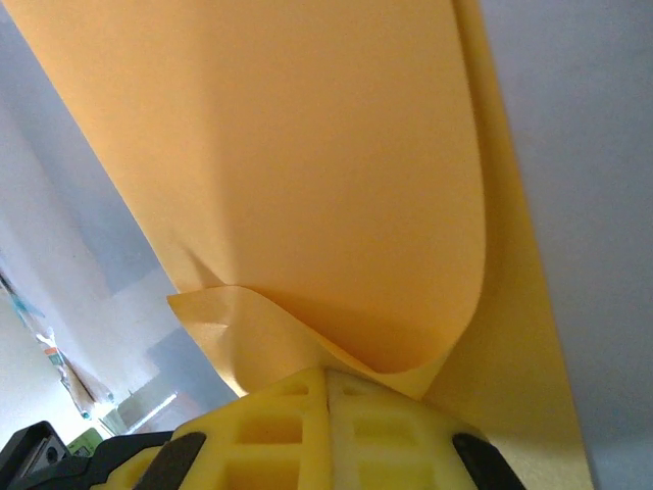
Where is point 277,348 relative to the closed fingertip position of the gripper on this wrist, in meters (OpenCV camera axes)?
(-0.013, -0.008, 0.006)

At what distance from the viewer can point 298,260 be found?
0.081 m

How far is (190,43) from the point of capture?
0.069m

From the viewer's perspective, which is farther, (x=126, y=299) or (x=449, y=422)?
(x=126, y=299)

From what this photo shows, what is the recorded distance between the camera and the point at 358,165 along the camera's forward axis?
61mm

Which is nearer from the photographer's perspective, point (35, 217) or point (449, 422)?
point (449, 422)

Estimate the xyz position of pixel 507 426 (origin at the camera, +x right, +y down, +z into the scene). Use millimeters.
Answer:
(30, 29, 64)

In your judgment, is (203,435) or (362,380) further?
(362,380)

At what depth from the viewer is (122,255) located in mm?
144

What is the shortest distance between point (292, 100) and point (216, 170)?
2.8 centimetres

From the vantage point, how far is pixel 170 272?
0.397 ft

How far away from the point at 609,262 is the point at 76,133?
0.134 m

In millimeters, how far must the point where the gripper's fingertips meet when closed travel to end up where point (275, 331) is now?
18

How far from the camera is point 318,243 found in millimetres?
74

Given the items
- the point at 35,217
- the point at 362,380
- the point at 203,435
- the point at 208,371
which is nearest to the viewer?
the point at 203,435

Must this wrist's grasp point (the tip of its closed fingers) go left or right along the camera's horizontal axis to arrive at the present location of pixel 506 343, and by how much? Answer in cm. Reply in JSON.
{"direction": "right", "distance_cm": 2.4}

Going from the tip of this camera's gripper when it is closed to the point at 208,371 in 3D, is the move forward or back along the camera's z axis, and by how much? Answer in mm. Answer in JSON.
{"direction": "forward", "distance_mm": 55}

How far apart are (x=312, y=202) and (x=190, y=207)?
0.041 m

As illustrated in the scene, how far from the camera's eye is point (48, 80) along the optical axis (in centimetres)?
11.1

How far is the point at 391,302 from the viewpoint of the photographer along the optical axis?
0.070 metres

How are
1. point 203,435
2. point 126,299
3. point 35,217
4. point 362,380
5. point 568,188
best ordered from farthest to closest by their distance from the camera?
1. point 35,217
2. point 126,299
3. point 362,380
4. point 203,435
5. point 568,188

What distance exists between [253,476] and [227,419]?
0.037 ft

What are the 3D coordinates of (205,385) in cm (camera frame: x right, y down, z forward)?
(-4.8, 5.7, 16.1)

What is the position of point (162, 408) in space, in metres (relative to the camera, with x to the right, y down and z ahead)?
(-0.096, 0.097, 0.237)

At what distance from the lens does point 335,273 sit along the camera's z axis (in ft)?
0.248

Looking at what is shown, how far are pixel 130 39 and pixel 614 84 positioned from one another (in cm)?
8.2

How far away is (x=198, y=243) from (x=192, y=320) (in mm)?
28
